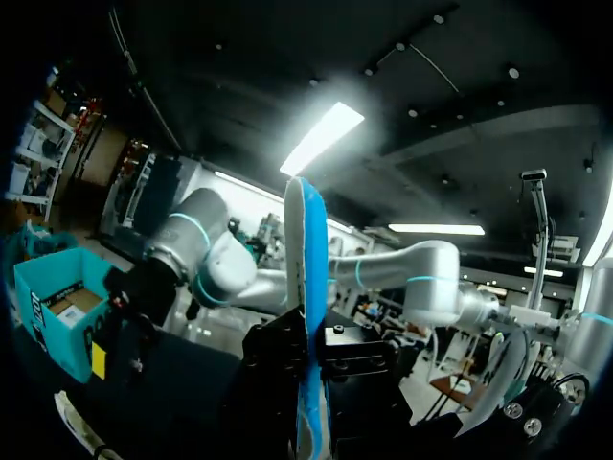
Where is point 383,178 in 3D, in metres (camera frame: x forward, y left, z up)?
(3.048, -1.152, 0.918)

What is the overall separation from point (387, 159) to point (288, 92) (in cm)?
155.0

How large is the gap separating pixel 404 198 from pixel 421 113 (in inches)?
74.28

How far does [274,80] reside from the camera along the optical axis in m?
1.902

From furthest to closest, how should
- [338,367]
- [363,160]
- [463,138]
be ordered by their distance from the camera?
[363,160]
[463,138]
[338,367]

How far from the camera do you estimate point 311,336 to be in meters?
0.089

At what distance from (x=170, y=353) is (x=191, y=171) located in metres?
4.754

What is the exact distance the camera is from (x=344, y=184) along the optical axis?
3677mm

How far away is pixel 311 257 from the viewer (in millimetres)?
91

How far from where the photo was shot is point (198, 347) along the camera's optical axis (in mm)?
551

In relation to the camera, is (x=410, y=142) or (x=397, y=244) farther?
(x=397, y=244)

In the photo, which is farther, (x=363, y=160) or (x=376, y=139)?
(x=363, y=160)

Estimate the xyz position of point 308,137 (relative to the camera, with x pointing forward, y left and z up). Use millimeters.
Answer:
(2235, 41, 1176)

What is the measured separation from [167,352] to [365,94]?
2.513 m

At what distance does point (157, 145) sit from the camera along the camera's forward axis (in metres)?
3.409

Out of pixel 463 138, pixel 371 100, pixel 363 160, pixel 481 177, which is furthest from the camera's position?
pixel 363 160

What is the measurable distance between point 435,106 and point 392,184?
1.702 metres

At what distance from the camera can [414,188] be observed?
116.14 inches

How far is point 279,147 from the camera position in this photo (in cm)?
330.7

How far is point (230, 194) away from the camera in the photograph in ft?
14.165

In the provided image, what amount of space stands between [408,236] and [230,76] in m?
4.964

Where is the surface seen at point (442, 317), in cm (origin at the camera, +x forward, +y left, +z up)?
(33.4, -27.3, -17.2)
